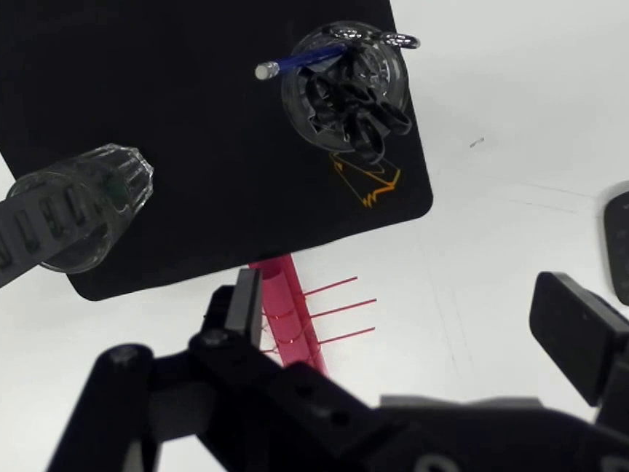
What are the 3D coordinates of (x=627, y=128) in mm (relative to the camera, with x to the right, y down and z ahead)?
(265, -91, 430)

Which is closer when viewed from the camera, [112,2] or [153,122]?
[112,2]

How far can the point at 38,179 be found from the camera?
0.352 m

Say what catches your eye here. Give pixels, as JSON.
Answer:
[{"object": "clear cup", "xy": [293, 113]}]

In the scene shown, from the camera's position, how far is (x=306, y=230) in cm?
47.9

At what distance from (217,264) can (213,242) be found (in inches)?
0.96

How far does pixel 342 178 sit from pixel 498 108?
14.5 centimetres

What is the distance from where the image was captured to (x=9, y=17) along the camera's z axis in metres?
0.408

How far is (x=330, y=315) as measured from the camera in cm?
51.9

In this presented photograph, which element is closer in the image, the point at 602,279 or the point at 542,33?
the point at 542,33

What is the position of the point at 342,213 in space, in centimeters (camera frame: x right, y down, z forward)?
(2.6, -2.2, 47.0)

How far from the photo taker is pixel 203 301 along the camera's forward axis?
20.38 inches

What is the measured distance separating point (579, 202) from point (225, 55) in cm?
34.0

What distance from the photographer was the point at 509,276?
49.4 centimetres

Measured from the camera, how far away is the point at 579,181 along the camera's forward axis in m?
0.451

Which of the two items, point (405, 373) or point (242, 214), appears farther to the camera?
point (405, 373)

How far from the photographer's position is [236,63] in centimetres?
41.8

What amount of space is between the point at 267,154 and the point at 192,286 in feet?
0.534
